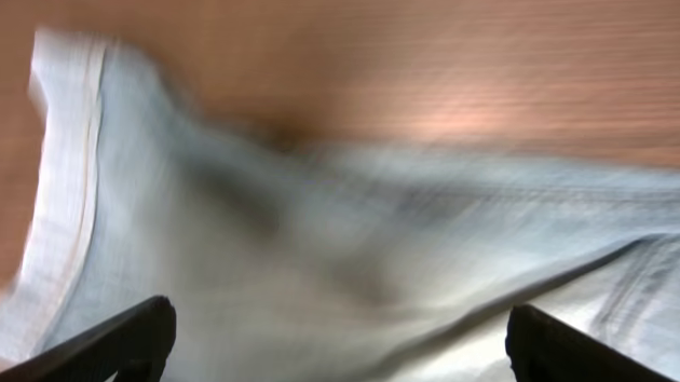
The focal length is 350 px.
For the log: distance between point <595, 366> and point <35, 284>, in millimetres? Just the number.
274

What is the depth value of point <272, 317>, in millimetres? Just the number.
203

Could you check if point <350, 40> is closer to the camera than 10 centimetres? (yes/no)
no

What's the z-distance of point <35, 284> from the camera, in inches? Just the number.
8.3

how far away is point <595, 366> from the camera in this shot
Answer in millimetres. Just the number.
63

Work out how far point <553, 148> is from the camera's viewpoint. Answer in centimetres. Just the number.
18.0

